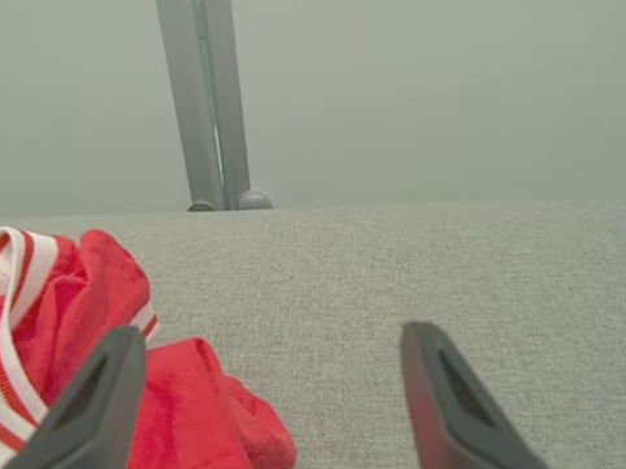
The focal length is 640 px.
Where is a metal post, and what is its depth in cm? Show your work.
Location: (196, 18)
Edge pixels: (158, 21), (233, 10)
Size in the image = √((233 - 158)² + (21 - 10)²) = 76 px
Real size ≈ 7.8 cm
Distance = focal length · real size / size in the image = 640 · 7.8 / 76 = 65.7 cm
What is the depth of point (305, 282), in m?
0.334
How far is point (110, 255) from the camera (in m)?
0.219
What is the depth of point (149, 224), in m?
0.433
